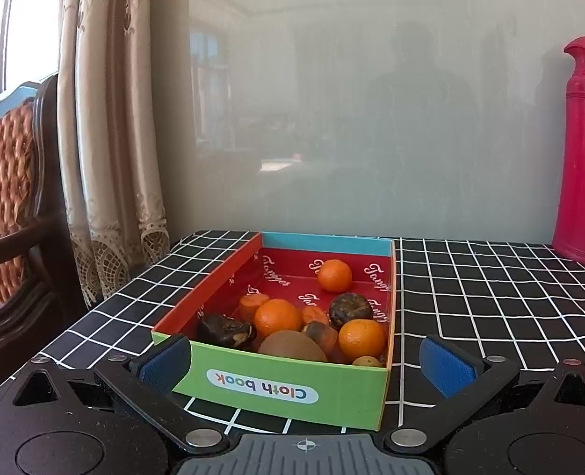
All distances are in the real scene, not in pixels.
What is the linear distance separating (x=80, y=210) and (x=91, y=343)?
36.6 centimetres

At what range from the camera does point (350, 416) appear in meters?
0.196

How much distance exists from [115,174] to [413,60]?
56.3cm

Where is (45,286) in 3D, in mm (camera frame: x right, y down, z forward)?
(-535, 97, 610)

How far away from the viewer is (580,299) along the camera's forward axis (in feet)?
1.043

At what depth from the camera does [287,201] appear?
2.082 ft

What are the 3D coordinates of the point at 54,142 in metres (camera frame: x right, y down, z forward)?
(-0.508, -0.208, 0.600)

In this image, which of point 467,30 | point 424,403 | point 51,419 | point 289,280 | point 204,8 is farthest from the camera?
point 204,8

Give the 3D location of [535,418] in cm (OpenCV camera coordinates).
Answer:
(5.2, 3.9, 5.4)

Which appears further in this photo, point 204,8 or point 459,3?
point 204,8

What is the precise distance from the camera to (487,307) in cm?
33.4

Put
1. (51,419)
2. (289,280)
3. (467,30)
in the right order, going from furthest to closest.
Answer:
1. (467,30)
2. (289,280)
3. (51,419)

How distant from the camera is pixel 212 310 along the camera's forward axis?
1.002 ft

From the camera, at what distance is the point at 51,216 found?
58.9 cm

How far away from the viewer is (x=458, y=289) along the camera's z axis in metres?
0.378

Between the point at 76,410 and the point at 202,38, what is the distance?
2.239 ft

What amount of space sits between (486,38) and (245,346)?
1.933 ft

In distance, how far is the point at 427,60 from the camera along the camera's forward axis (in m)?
0.496

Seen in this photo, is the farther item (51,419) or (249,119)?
(249,119)

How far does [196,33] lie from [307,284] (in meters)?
0.528

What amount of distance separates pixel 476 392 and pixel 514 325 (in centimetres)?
29.2

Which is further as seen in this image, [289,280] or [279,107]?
[279,107]

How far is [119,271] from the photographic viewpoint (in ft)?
1.966
